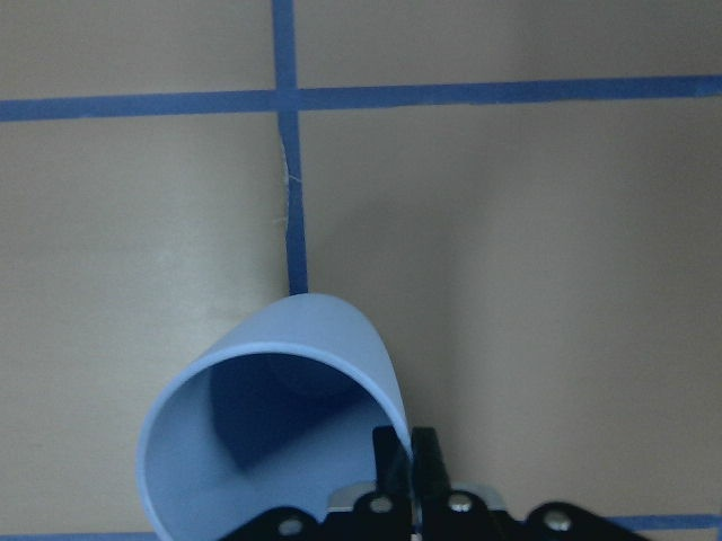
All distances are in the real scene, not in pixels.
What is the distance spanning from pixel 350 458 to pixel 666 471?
19.3cm

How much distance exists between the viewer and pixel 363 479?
0.650ft

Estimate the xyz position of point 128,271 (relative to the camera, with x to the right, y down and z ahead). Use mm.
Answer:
(-120, -1, 266)

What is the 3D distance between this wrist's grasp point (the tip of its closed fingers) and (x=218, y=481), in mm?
71

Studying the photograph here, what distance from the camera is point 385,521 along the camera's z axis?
0.352 ft

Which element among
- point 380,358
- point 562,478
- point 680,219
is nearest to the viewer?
point 380,358

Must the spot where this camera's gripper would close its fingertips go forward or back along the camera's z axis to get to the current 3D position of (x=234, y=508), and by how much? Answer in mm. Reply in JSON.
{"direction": "forward", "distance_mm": 20}

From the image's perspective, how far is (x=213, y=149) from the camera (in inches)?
9.95

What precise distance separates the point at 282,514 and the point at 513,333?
0.19 metres

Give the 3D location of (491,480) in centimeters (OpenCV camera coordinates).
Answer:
(7.1, 11.6, 29.2)

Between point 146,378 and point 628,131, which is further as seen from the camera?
point 146,378

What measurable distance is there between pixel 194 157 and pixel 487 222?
147mm

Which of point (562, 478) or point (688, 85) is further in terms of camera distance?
point (562, 478)

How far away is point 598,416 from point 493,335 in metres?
0.07

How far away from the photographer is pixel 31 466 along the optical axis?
0.29 metres

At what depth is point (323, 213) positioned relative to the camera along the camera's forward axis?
0.851 feet

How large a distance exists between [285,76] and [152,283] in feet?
0.40

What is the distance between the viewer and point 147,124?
0.25m

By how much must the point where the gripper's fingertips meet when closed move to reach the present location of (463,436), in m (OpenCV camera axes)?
(0.042, 0.032, 0.126)

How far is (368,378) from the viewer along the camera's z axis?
0.480ft

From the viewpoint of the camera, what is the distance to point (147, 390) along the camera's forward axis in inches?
11.03

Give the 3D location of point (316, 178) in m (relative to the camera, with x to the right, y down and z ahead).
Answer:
(-0.023, -0.046, 0.256)

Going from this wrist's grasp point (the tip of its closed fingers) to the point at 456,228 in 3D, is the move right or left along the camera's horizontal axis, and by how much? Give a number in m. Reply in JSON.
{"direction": "right", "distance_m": 0.034}

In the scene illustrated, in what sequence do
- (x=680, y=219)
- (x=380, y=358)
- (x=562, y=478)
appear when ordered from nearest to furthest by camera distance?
(x=380, y=358) → (x=680, y=219) → (x=562, y=478)

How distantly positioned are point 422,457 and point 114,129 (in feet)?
0.69

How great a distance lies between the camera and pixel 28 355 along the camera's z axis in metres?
0.28
